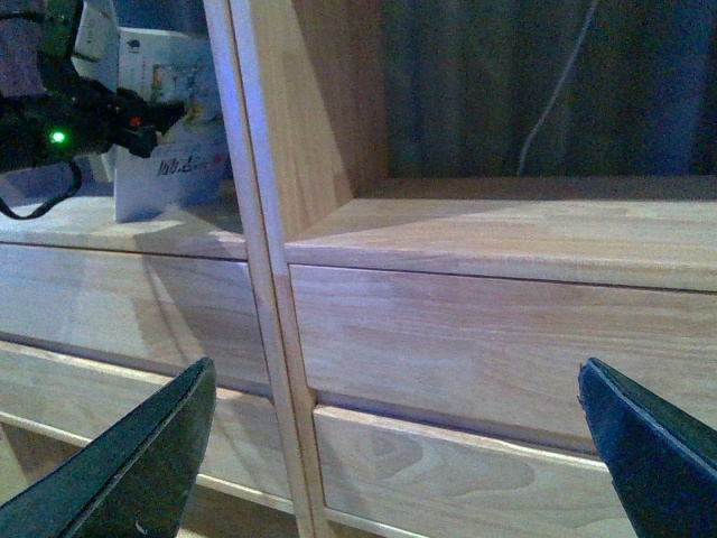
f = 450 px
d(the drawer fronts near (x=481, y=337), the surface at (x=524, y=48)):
0.44 m
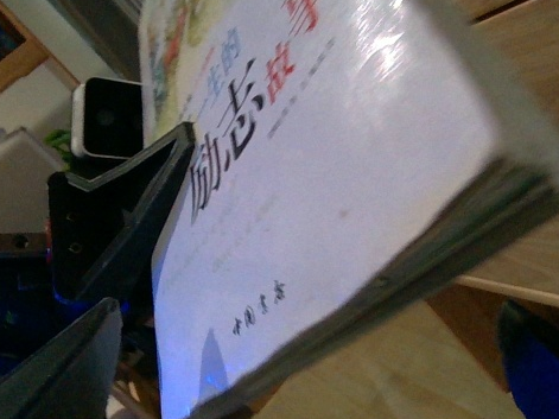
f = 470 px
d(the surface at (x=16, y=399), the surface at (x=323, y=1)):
0.09 m
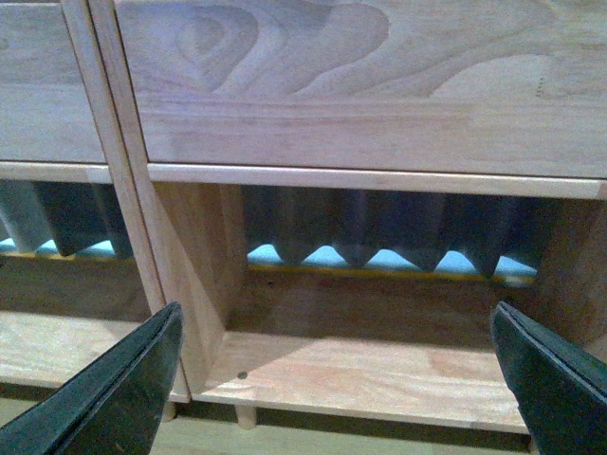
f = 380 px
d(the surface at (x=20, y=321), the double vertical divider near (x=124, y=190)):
0.51 m
